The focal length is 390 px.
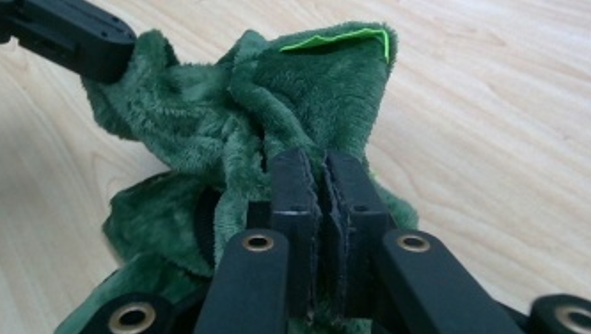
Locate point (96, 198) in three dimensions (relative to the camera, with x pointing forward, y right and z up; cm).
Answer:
(23.1, -12.2, -1.9)

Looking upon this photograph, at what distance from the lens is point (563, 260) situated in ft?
0.63

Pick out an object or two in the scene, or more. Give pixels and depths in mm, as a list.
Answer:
- fabric (293, 112): 120 mm

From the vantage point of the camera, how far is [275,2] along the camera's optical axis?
35.8cm

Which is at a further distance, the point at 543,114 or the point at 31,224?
the point at 543,114

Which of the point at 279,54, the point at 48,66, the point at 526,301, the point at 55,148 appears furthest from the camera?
the point at 48,66

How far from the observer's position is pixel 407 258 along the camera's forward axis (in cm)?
6.5

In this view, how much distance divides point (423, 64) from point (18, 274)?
11.52 inches

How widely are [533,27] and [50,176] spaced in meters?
0.37

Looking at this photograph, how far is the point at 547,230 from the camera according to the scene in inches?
7.99

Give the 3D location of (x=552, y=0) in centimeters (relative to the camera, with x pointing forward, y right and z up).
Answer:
(33.0, 21.7, 14.1)

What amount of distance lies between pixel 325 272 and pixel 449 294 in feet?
0.10

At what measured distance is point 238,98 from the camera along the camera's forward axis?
0.434ft

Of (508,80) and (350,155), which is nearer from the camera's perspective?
(350,155)

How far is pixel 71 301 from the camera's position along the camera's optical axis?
19.2cm

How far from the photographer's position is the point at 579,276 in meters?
0.19

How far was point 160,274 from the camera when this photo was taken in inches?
6.11

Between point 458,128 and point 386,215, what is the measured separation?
19.7 cm
